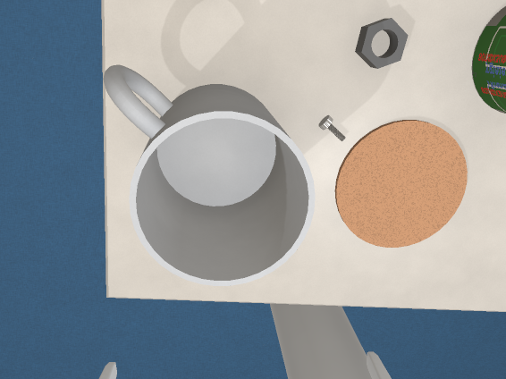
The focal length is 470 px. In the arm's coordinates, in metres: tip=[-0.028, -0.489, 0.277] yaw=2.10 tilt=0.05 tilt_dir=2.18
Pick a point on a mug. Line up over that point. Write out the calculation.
Mug: at (214, 181)
Where the gripper would land: (217, 157)
Offset right in the image ≈ -0.003 m
Offset up in the image ≈ -0.018 m
Image right, in the arm's axes = (cos(yaw), sin(yaw)) = (cos(2.10), sin(2.10)) = (-0.505, 0.863)
Image up, in the arm's axes = (-sin(yaw), cos(yaw)) = (-0.863, -0.505)
Move = offset right * image right + offset up * image up = -0.003 * (-0.505, 0.863) + (-0.018) * (-0.863, -0.505) = (0.017, 0.007) m
New position = tip + move = (-0.028, -0.489) + (0.017, 0.007) = (-0.011, -0.482) m
Distance to move = sqrt(0.017^2 + 0.007^2) = 0.018 m
Lined up before the move (within 0.02 m)? 0.018 < 0.02, so yes
